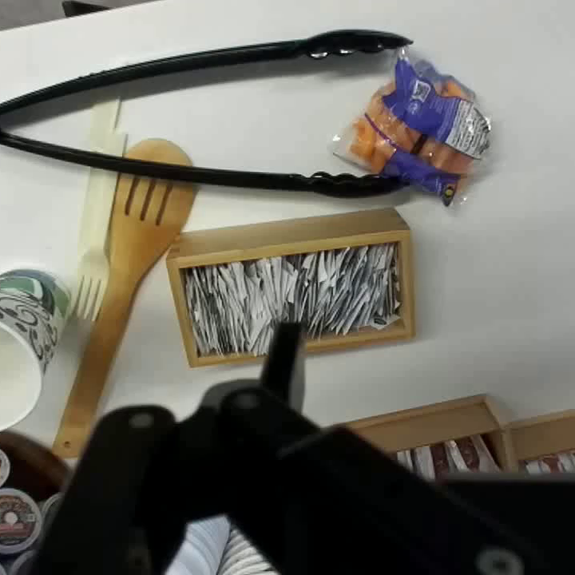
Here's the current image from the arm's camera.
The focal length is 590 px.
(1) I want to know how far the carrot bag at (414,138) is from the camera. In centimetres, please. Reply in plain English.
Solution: From where the picture was taken, the carrot bag at (414,138) is about 43.7 centimetres away.
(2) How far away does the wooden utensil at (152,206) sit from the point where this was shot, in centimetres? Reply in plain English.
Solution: The wooden utensil at (152,206) lies at roughly 45.6 centimetres from the camera.
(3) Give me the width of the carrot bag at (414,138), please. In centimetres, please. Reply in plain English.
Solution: The width of the carrot bag at (414,138) is 9.3 centimetres.
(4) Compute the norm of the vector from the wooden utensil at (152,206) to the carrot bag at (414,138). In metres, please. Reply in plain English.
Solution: The vector from the wooden utensil at (152,206) to the carrot bag at (414,138) has a length of 0.209 metres.
